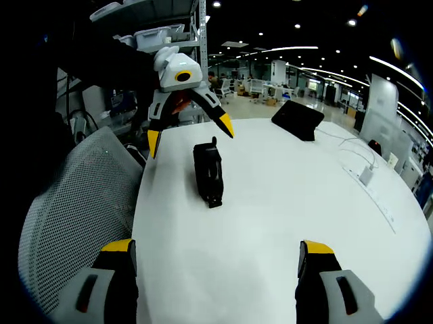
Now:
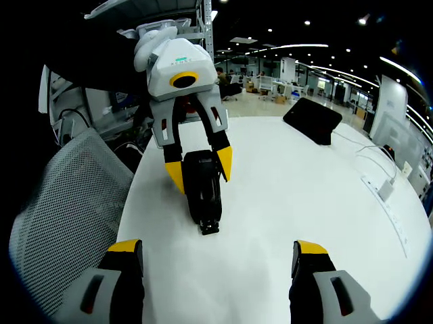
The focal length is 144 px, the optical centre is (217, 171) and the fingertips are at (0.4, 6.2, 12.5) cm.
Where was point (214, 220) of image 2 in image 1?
[218, 196]
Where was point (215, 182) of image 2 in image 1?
[218, 164]
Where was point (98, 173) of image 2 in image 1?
[112, 167]
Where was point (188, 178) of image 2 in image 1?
[198, 163]
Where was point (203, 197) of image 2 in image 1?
[211, 174]
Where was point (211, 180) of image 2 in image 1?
[216, 163]
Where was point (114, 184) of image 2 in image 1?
[125, 178]
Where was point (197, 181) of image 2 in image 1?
[205, 163]
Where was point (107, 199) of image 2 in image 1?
[120, 191]
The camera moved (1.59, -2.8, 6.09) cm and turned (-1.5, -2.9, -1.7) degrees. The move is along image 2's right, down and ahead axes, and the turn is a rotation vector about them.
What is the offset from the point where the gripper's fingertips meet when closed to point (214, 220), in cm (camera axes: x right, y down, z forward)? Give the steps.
Same point in image 1: (218, 196)
Lens distortion: small
With the camera's turn undone = (218, 196) rotated by (1.5, 2.9, 1.7) degrees = (225, 192)
Shift in y = 192 − 220 = -28 px
Pixels from centre = 192 − 171 = 21 px
Depth = (focal length × move down − pixels from centre × move ahead) / shift = (144 × (-2.8) − 21 × 6.09) / (-28) = (-403.2 − 127.89) / (-28) = -531.09 / (-28) = 19.0 cm
Right of the camera ≈ -0.4 cm
Down from the camera ≈ 6.9 cm
From the fingertips = (right, down, depth) − fingertips = (-0.4, 6.9, 19.0) − (0.4, 6.2, 12.5) = (-0.8, 0.7, 6.5) cm
Between the fingers? no
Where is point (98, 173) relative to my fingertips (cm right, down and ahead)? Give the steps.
Same point in image 1: (112, 167)
Lens distortion: too large to triangulate
Estimated depth ≈ 21.7 cm
Right of the camera ≈ -24.3 cm
Down from the camera ≈ 0.4 cm
From the fingertips = (right, down, depth) − fingertips = (-24.3, 0.4, 21.7) − (0.4, 6.2, 12.5) = (-24.7, -5.8, 9.2) cm
Between the fingers? no
